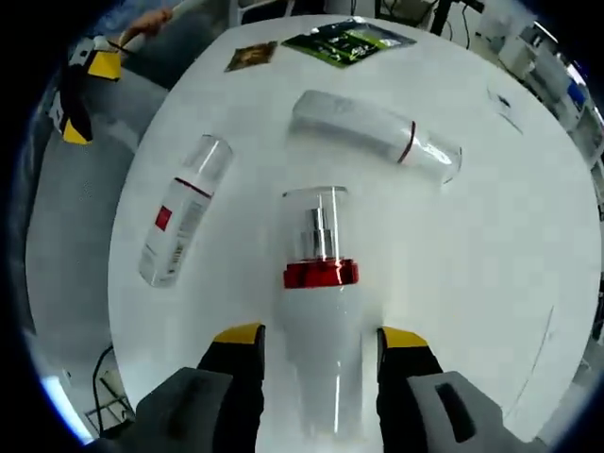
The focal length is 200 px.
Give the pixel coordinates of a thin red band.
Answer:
[408,142]

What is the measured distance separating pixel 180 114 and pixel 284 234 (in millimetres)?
198

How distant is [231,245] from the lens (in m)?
0.133

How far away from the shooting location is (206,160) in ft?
0.384

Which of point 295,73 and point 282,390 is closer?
point 282,390

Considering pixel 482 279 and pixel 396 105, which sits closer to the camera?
pixel 482 279

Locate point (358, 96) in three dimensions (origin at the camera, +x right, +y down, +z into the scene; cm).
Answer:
(3.9, -12.4, 14.2)

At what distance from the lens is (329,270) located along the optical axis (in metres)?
0.090

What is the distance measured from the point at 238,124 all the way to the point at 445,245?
196 millimetres

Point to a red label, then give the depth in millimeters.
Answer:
(164,218), 109 millimeters

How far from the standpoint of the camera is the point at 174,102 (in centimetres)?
16.8

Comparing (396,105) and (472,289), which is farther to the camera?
(396,105)

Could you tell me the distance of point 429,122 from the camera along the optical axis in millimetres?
134

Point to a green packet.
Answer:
(352, 41)

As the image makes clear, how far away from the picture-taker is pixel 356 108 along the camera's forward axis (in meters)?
0.109

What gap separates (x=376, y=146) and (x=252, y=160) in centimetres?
9.2

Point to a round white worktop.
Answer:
(491, 235)

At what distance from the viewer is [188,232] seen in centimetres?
12.4

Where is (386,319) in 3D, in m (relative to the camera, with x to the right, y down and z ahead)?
(0.048, 0.055, 0.119)

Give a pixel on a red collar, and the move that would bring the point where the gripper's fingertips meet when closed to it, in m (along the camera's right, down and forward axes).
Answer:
(320, 283), offset (-0.009, -0.034, -0.039)

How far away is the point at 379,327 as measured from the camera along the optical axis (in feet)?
0.366

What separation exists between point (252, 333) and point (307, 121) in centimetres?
13.9
